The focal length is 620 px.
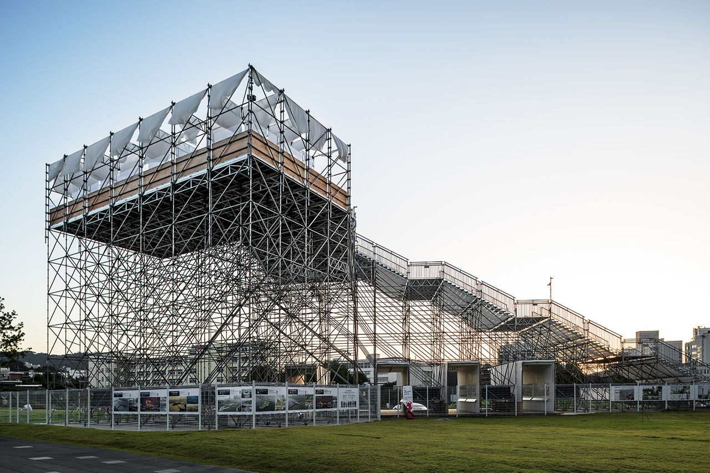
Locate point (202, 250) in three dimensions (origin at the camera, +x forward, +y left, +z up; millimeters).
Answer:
(27547, 6786, -618)

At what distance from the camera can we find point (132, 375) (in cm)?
2786

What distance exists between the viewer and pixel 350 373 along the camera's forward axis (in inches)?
1571

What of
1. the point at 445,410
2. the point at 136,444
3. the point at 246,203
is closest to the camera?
the point at 136,444

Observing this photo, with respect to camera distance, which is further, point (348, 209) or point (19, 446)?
point (348, 209)

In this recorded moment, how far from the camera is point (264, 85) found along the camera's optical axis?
2488 cm

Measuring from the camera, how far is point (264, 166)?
24172 mm

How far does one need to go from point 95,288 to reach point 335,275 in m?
11.9

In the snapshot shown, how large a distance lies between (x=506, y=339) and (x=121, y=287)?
2030 centimetres

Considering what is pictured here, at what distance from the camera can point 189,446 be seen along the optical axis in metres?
14.8

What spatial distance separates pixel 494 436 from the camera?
16875 mm

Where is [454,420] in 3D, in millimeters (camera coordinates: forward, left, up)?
(25594, -4123, -7602)

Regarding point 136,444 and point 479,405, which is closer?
point 136,444

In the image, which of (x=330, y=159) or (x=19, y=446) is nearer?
(x=19, y=446)

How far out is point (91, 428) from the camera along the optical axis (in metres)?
21.4

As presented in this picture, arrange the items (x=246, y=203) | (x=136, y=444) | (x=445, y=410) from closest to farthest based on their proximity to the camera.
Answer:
(x=136, y=444) → (x=246, y=203) → (x=445, y=410)

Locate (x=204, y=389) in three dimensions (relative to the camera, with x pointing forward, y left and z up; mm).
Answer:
(19672, 4793, -4872)

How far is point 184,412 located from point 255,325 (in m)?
4.06

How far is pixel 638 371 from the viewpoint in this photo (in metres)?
32.1

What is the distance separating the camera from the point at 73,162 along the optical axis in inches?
1224

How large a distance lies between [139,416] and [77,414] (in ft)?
15.6

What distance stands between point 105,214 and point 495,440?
2216cm

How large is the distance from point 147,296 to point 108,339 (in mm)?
3939
